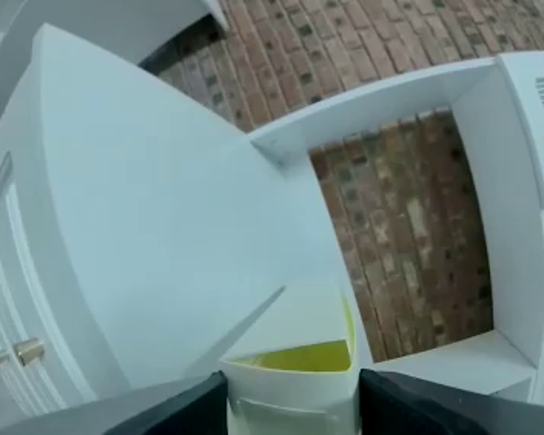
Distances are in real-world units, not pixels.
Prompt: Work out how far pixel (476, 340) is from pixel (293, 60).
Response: Roughly 103.9 centimetres in a straight line.

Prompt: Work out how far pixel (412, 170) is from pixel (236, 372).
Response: Roughly 71.8 centimetres in a straight line.

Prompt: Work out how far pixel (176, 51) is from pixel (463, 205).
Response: Roughly 114.3 centimetres in a straight line.

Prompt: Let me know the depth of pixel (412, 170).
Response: Approximately 62.4 centimetres.

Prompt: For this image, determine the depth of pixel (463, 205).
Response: 58.2 centimetres, roughly.

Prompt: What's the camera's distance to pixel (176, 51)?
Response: Pixel (176, 51) sits about 82.2 centimetres away.

